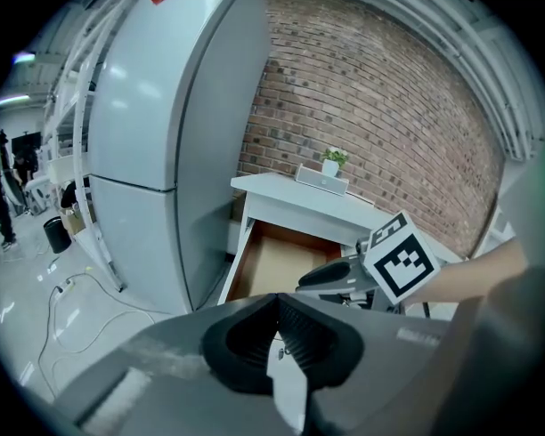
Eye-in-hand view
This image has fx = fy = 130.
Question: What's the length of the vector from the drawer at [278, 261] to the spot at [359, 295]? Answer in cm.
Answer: 30.0 cm

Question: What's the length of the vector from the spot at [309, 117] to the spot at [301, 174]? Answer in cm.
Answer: 39.7 cm

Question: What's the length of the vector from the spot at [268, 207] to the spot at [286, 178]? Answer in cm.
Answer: 35.5 cm

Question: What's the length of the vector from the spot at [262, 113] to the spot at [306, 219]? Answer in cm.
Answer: 71.1 cm

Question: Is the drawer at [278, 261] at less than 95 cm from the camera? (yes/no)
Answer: yes

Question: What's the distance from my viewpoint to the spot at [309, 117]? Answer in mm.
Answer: 643 mm

